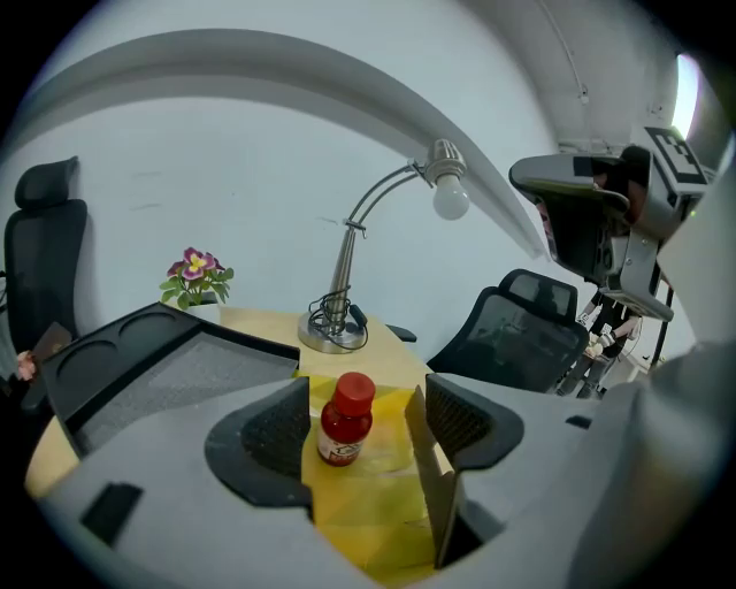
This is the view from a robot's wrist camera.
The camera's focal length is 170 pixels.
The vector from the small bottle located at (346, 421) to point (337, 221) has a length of 60 cm.
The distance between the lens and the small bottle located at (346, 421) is 11 cm.
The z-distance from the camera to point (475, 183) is 83 cm.
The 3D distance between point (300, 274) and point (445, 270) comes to 78 cm.
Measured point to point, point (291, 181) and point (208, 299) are 43 cm apart.
